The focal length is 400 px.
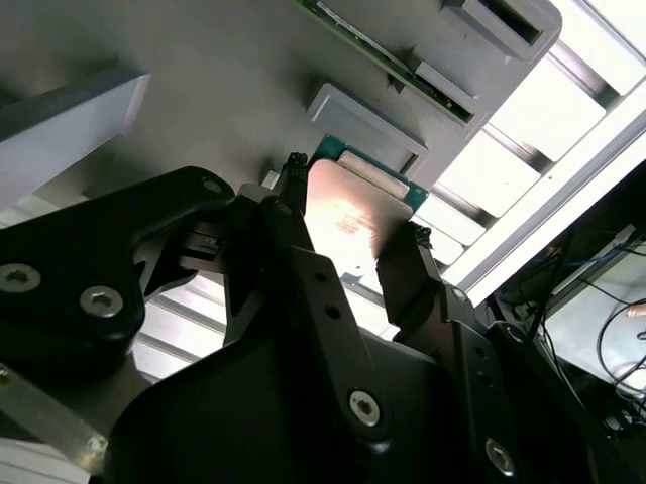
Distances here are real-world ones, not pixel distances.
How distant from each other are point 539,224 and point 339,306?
0.614 feet

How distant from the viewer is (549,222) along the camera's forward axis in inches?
8.76

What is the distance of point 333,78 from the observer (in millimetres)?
177

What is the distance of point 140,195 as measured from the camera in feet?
0.298

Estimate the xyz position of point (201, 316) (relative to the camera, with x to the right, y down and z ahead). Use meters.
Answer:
(-0.081, 0.051, 0.269)

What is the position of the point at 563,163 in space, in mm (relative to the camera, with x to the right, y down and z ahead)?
(125, -39, 204)

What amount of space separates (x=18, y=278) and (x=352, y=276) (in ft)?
0.392

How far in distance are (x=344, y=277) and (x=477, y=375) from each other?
8.7 centimetres

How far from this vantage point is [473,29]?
163mm

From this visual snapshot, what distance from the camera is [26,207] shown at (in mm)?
224

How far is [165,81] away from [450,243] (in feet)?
0.563

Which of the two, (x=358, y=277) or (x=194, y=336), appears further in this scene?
(x=194, y=336)

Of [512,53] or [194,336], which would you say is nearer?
[512,53]

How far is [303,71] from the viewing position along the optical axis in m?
0.176

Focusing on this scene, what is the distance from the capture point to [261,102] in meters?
0.184

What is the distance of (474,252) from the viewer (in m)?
0.235

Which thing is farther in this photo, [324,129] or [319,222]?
[324,129]

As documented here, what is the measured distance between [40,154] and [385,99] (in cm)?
13.5

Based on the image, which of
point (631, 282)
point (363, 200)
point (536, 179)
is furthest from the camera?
point (631, 282)

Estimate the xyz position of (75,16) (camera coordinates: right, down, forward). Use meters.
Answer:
(-0.103, -0.094, 0.166)

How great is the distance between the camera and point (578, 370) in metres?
1.423

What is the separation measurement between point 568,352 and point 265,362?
4.935ft

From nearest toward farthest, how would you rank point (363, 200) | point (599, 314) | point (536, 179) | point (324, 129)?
point (363, 200), point (324, 129), point (536, 179), point (599, 314)
